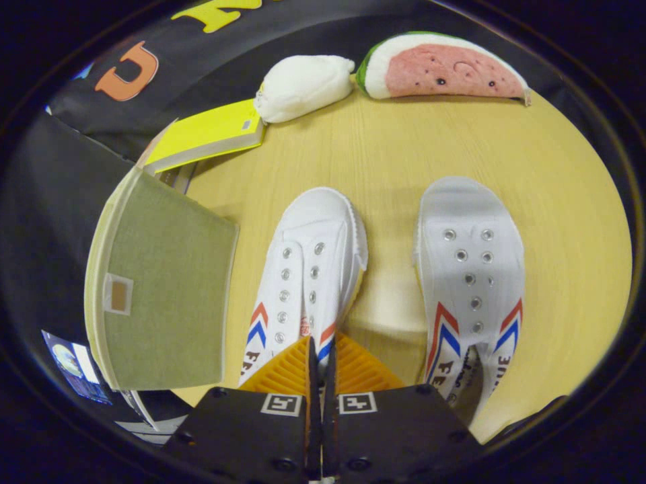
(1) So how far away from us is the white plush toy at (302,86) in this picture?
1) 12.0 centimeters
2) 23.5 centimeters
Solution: 2) 23.5 centimeters
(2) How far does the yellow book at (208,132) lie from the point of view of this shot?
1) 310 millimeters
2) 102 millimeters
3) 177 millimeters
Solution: 1) 310 millimeters
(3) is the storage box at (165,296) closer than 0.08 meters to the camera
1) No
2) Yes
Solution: 1) No
